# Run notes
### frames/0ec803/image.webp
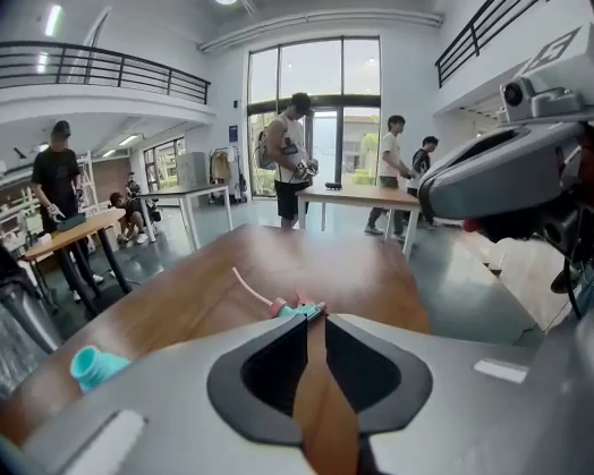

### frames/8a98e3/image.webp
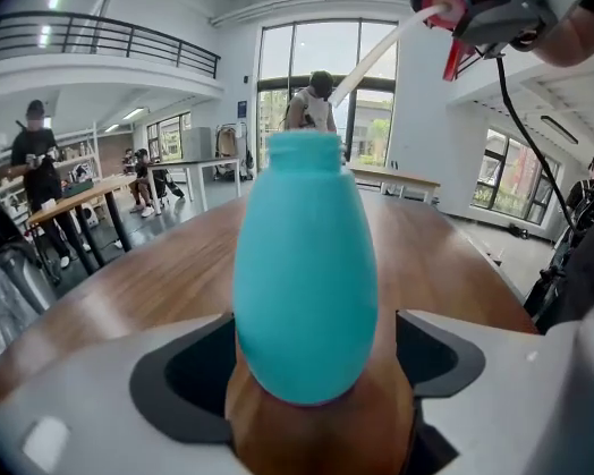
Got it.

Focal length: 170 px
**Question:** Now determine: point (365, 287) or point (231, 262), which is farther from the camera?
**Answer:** Point (231, 262)

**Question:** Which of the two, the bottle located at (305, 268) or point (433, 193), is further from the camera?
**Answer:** Point (433, 193)

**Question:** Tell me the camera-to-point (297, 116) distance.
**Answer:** 1.3 m

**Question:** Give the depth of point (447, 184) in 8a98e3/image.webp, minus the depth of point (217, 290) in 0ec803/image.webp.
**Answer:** 2.5 m

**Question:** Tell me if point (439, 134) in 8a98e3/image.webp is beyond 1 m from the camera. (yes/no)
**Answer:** Yes

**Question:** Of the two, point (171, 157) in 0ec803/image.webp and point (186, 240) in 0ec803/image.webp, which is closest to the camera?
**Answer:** Point (186, 240) in 0ec803/image.webp

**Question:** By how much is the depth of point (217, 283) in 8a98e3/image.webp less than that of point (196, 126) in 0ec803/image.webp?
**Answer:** 4.0 m

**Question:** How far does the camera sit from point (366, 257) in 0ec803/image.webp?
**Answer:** 0.4 m

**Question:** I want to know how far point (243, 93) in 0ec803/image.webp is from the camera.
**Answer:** 3.5 m

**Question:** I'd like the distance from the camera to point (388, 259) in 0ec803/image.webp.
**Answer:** 0.4 m

